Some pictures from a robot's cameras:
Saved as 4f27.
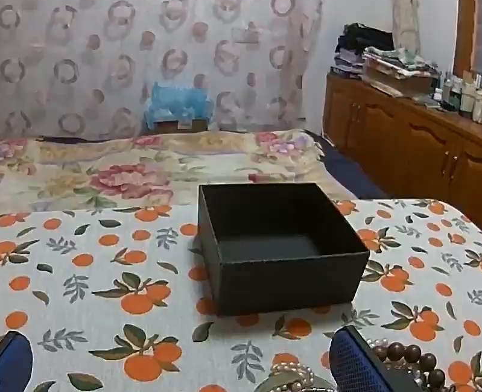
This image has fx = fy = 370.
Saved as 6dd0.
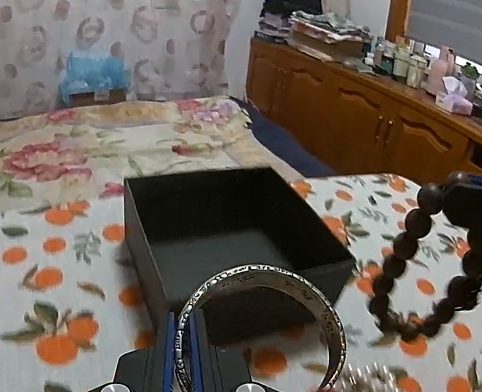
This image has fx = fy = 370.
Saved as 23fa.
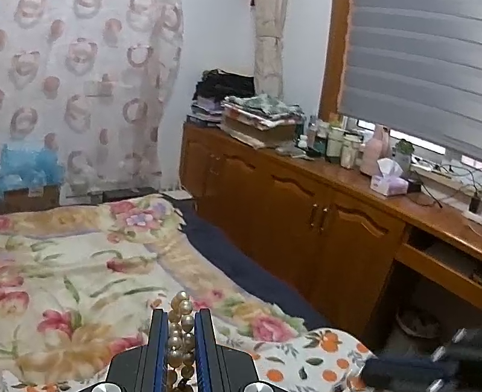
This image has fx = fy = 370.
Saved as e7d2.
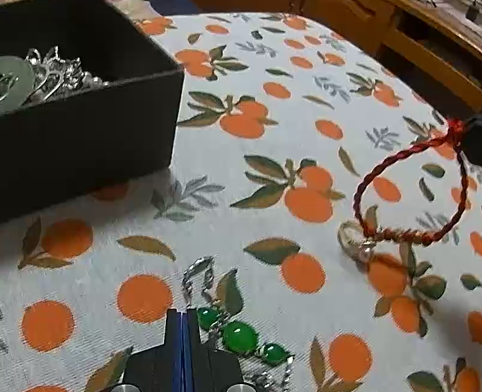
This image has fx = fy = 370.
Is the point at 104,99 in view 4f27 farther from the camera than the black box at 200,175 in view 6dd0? yes
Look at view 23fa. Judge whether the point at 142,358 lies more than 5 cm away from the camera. yes
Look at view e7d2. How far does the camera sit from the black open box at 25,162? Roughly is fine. 12 cm
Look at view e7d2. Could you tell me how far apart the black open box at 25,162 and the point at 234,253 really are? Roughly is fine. 9 cm
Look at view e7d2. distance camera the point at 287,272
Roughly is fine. 16 cm
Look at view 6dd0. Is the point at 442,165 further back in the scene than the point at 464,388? yes
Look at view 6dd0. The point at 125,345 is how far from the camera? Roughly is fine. 21 cm
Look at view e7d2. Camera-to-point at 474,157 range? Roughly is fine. 13 cm
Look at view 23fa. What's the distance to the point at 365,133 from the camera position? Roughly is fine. 188 cm
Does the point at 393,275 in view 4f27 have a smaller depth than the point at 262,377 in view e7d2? no
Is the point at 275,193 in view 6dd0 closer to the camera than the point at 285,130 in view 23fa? yes
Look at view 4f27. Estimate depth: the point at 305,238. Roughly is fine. 40 cm
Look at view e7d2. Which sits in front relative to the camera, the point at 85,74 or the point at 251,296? the point at 251,296
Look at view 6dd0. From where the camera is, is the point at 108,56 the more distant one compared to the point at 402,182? yes
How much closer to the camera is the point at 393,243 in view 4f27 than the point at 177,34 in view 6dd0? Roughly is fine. 156 cm
